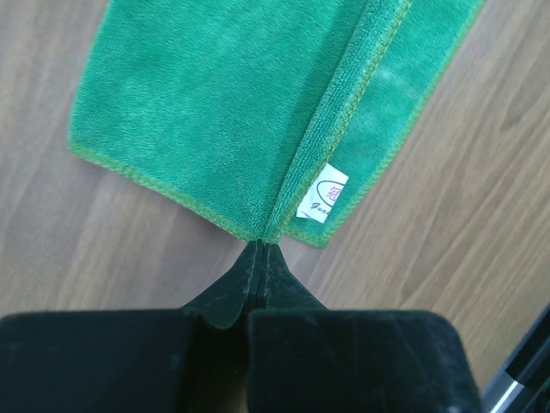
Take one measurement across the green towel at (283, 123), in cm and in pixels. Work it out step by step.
Real size ≈ 17.0 cm
Edges: (71, 123), (412, 123)
Size in pixels = 412 - 71 = 341 px
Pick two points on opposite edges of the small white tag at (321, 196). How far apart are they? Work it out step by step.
Real size ≈ 2.8 cm
Edges: (309, 217), (337, 170)
Size in pixels = √((337 - 309)² + (217 - 170)²) = 55 px
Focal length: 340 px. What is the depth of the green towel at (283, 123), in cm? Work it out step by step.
Depth = focal length × real size / size in pixels = 340 × 17.0 / 341 = 17.0 cm
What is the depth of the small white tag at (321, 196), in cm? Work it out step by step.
Depth = focal length × real size / size in pixels = 340 × 2.8 / 55 = 17.3 cm
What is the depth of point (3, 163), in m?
0.165
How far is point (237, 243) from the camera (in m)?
0.192
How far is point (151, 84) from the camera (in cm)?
15.6
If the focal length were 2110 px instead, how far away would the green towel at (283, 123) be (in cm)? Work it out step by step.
Depth = focal length × real size / size in pixels = 2110 × 17.0 / 341 = 105.2 cm
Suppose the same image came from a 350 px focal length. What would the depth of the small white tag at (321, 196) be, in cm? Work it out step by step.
Depth = focal length × real size / size in pixels = 350 × 2.8 / 55 = 17.8 cm
